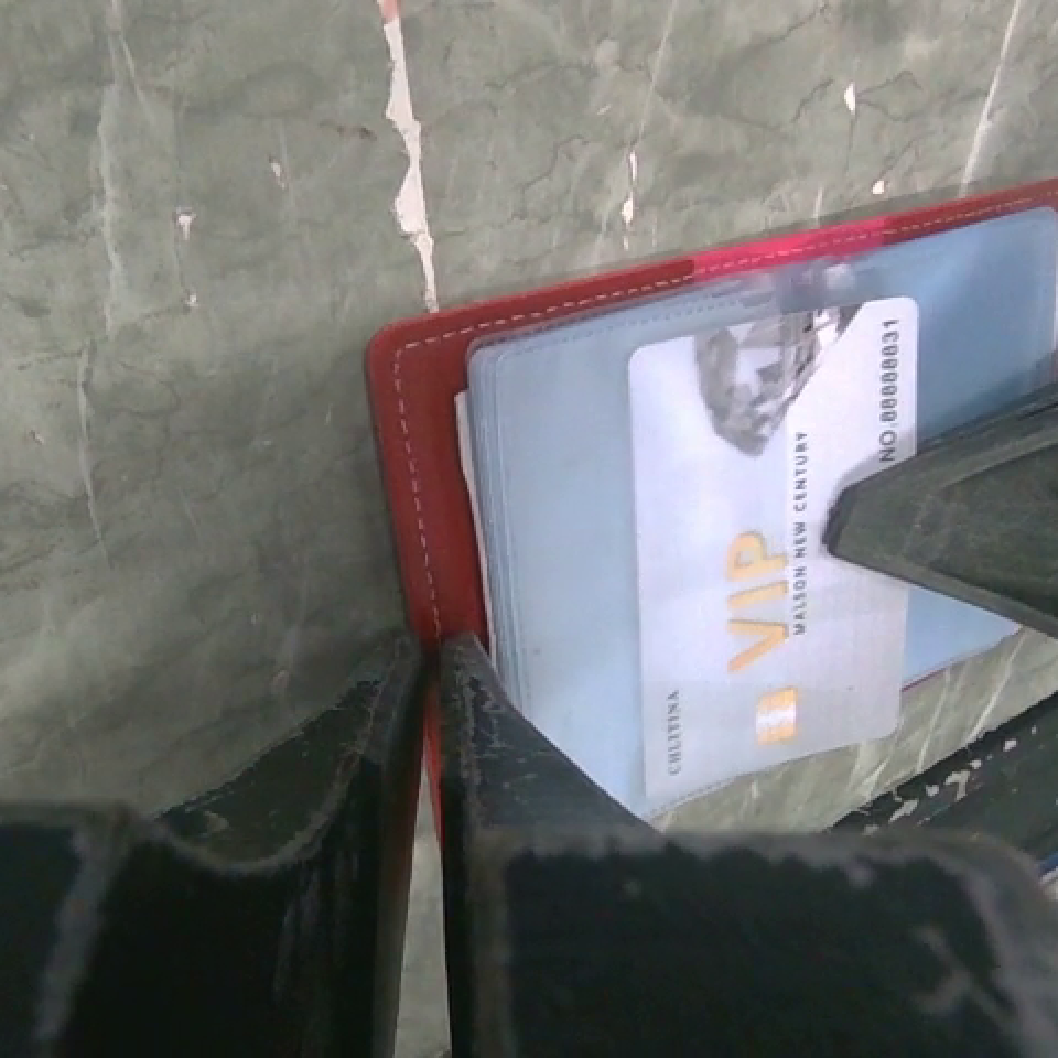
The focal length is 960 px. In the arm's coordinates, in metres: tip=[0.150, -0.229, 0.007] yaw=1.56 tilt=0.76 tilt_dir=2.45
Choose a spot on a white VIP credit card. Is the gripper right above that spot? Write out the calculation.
White VIP credit card: pixel (772, 554)
Where the gripper would land: (418, 637)
Error right in the image ≈ 0.062 m
Error up in the image ≈ 0.008 m
Image right, in the arm's axes = (cos(yaw), sin(yaw)) = (cos(1.56), sin(1.56)) = (0.011, 1.000)
Image up, in the arm's axes = (-sin(yaw), cos(yaw)) = (-1.000, 0.011)
Move = error right × image right + error up × image up = 0.062 × (0.011, 1.000) + 0.008 × (-1.000, 0.011) = (-0.007, 0.062) m
Target = tip + move = (0.150, -0.229) + (-0.007, 0.062) = (0.143, -0.167) m
Distance to move = √((-0.007)² + 0.062²) = 0.062 m
Lined up (within 0.02 m)? 0.062 ≥ 0.02, so no
